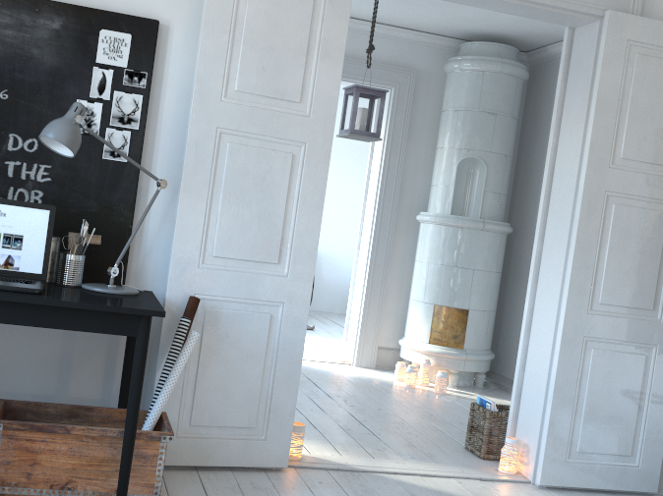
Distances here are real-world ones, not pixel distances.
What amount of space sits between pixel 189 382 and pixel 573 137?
2253mm

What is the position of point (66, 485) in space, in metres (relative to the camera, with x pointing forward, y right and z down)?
(3.18, -0.98, 0.88)

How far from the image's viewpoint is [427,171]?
7.37 m

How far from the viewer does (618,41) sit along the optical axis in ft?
14.0

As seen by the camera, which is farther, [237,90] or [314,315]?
[314,315]

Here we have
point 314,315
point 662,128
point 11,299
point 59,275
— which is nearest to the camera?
point 11,299

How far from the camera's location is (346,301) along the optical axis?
1144 centimetres

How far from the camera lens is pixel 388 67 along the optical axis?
716cm

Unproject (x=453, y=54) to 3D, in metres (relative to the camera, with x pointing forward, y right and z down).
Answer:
(7.37, 1.03, -1.63)

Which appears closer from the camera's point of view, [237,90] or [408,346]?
[237,90]

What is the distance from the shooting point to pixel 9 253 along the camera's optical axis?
3275 mm

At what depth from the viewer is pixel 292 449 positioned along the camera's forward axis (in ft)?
13.5

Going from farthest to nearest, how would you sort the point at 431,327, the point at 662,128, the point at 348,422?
the point at 431,327 → the point at 348,422 → the point at 662,128

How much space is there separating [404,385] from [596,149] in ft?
9.47

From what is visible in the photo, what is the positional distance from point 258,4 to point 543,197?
1851 millimetres

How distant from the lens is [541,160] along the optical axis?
7.18 m

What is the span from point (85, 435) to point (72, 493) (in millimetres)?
220

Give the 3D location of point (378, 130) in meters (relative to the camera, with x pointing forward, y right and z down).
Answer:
(5.47, 0.29, -0.74)

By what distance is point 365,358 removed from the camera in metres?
7.27

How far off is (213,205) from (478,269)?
3.57 meters

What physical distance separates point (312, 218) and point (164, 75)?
35.5 inches

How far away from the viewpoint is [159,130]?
378 centimetres

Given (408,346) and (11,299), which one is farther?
(408,346)
